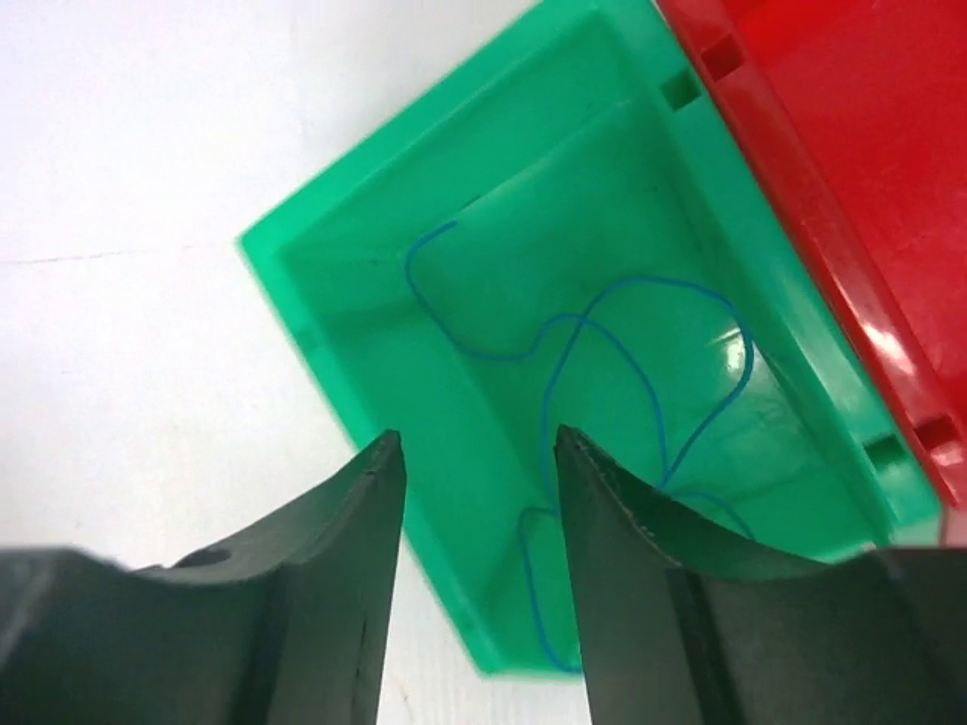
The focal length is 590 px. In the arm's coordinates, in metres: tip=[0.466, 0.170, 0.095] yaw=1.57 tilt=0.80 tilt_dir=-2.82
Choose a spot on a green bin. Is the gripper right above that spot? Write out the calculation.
Green bin: at (579, 162)
Where the gripper would land: (544, 391)
Offset right in the picture ~ 0.013 m
Offset up in the picture ~ 0.081 m
Picture right, in the arm's axes = (cos(yaw), sin(yaw)) = (cos(1.57), sin(1.57)) = (0.001, 1.000)
Picture up, in the arm's axes = (-sin(yaw), cos(yaw)) = (-1.000, 0.001)
Move = offset right * picture right + offset up * picture up = 0.013 * (0.001, 1.000) + 0.081 * (-1.000, 0.001) = (-0.081, 0.013) m
Goal = tip + move = (0.466, 0.170) + (-0.081, 0.013) = (0.385, 0.183) m
Distance to move = sqrt((-0.081)**2 + 0.013**2) = 0.082 m
Lined up (within 0.02 m)? 0.082 >= 0.02, so no
